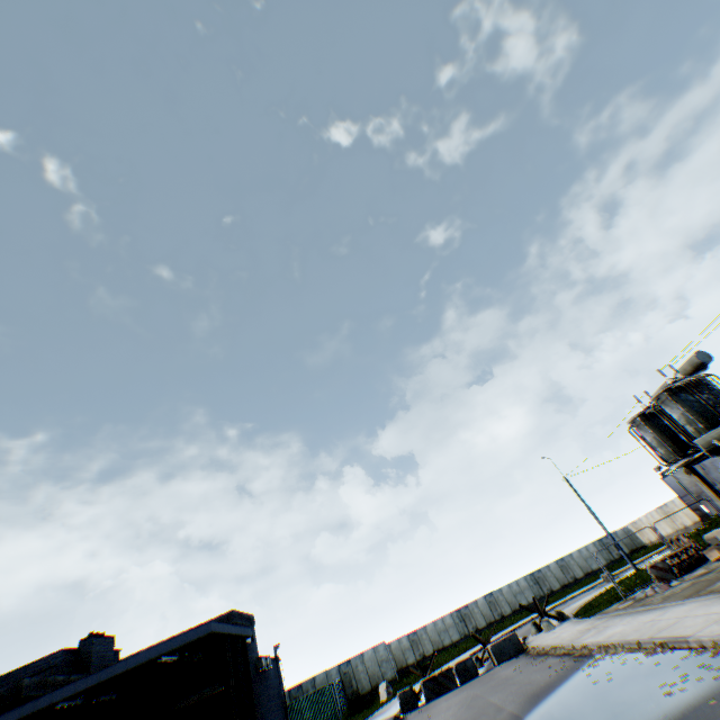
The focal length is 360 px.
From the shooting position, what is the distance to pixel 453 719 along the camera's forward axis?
12.4 metres

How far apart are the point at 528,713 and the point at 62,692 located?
17570 millimetres

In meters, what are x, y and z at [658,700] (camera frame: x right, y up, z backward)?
(5.46, -6.22, -6.58)

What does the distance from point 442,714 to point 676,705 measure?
36.8 feet

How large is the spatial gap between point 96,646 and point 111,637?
4.86ft

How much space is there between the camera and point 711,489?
667 inches

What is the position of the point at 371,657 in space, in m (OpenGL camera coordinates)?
(1.13, -28.44, -34.41)

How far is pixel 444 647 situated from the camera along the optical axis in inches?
1731

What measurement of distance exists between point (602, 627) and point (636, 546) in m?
47.4

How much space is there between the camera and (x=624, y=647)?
10.4 meters

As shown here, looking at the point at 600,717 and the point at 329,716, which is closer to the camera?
the point at 600,717

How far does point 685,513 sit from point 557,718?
47182mm

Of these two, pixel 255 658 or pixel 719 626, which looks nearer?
pixel 719 626

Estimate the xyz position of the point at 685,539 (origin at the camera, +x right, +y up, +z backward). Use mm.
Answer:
(15874, -8746, -17547)

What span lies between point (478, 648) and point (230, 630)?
22989 millimetres

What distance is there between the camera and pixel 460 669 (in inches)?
742

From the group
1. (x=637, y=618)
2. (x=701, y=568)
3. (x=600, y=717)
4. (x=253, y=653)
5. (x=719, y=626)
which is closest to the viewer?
(x=600, y=717)

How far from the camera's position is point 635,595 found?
56.5 ft

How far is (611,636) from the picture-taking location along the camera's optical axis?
11.8 metres

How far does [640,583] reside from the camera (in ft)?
62.6

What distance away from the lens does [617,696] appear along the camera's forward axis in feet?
25.0

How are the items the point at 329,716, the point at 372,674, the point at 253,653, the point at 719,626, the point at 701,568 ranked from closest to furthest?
the point at 719,626 < the point at 701,568 < the point at 253,653 < the point at 329,716 < the point at 372,674

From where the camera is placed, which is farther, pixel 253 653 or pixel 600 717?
pixel 253 653
